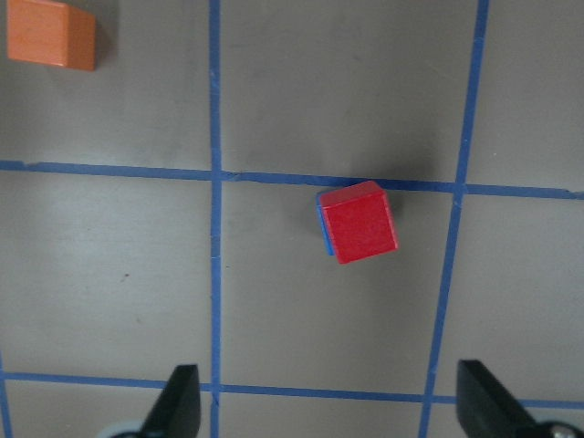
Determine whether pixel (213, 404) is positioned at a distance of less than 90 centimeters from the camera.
yes
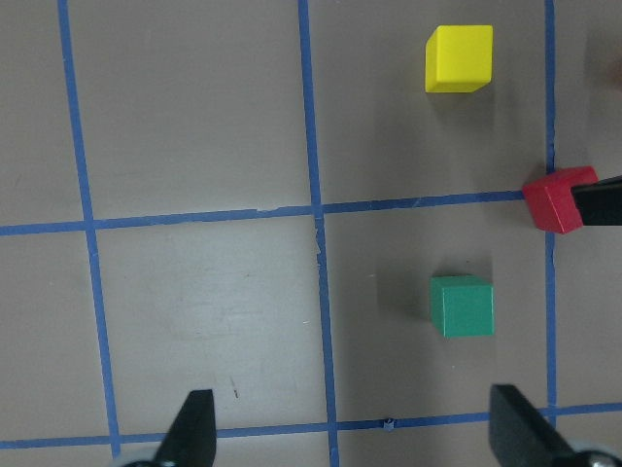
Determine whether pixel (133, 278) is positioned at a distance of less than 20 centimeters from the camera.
no
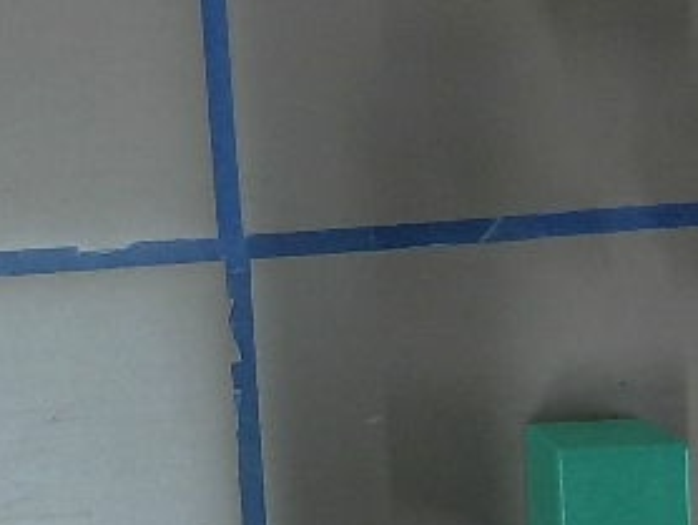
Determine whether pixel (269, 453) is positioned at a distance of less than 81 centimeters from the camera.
yes
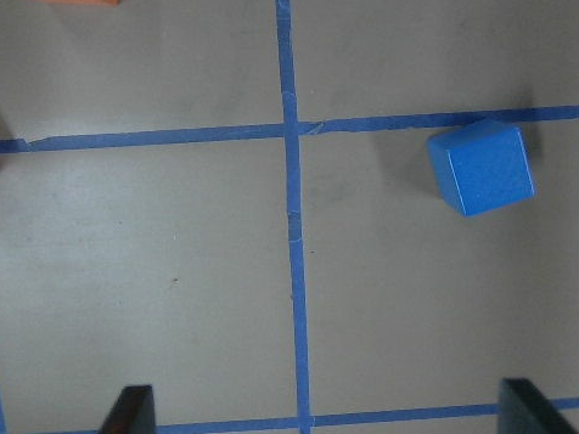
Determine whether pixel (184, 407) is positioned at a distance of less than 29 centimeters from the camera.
no
